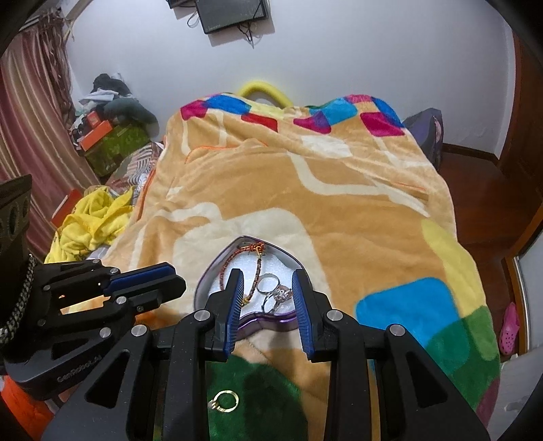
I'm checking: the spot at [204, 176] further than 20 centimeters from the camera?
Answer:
Yes.
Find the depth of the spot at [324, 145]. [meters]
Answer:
It's roughly 0.490 meters from the lens.
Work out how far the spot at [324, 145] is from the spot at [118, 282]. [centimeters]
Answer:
I'd say 51.2 centimeters.
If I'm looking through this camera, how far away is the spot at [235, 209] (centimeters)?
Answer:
Around 26.8 centimeters.
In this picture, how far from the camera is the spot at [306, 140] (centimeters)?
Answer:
That's 50.6 centimeters.
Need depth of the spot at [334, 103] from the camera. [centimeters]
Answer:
Approximately 56.9 centimeters.
